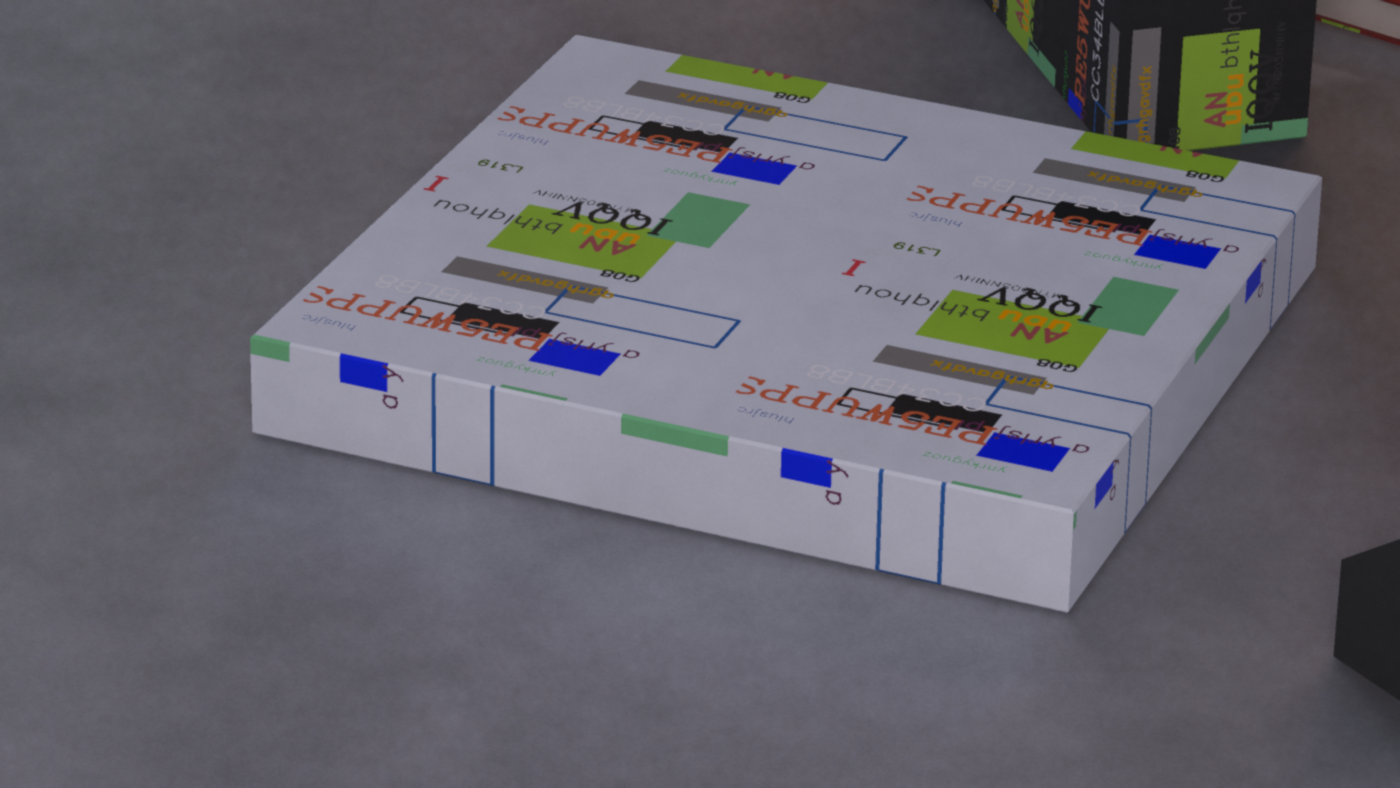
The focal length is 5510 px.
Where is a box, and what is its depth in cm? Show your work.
Location: (798, 317)
Endpoints: (360, 235), (1219, 399)
Size in pixels = sqrt((1219 - 360)**2 + (399 - 235)**2) = 875 px
Physical size ~ 22.5 cm
Distance from the camera = focal length * physical size / size in pixels = 5510 * 22.5 / 875 = 141.7 cm
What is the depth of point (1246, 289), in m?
1.419
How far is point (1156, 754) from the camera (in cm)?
126.5
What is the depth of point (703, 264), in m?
1.418
